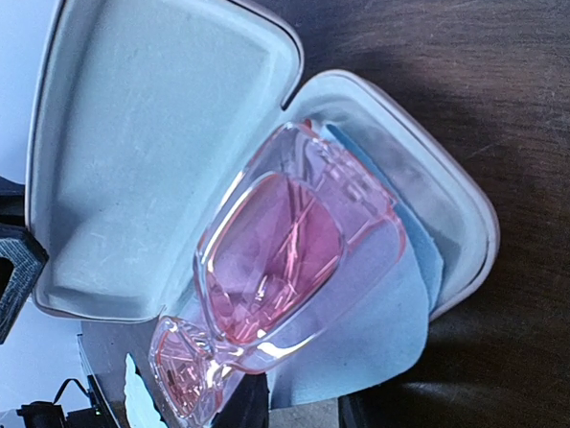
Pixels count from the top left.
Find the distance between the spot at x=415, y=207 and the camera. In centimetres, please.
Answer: Approximately 7.3 cm.
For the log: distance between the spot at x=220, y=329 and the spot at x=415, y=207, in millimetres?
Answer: Roughly 66 mm in a straight line.
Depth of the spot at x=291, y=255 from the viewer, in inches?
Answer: The camera is 3.1 in from the spot at x=291, y=255.
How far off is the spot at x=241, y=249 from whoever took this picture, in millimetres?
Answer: Approximately 90 mm.
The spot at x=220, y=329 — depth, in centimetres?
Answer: It's about 9.3 cm away.
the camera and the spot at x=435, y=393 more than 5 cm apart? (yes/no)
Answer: Yes.
